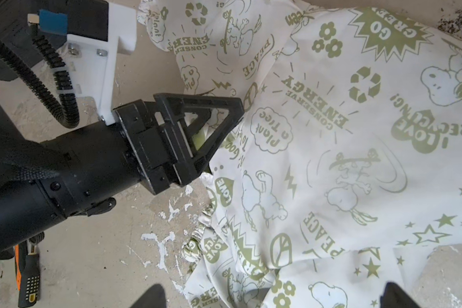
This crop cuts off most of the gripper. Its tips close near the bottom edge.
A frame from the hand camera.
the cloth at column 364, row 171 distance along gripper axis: 5 inches
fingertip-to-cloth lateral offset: 3 inches to the right
